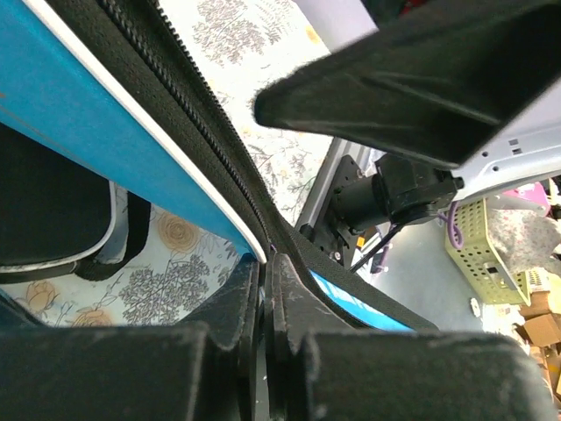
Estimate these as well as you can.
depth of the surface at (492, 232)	73.4 centimeters.
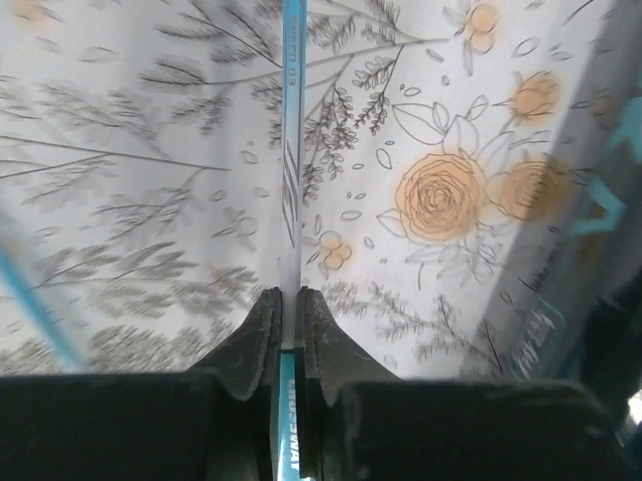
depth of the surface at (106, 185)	17.6 centimeters.
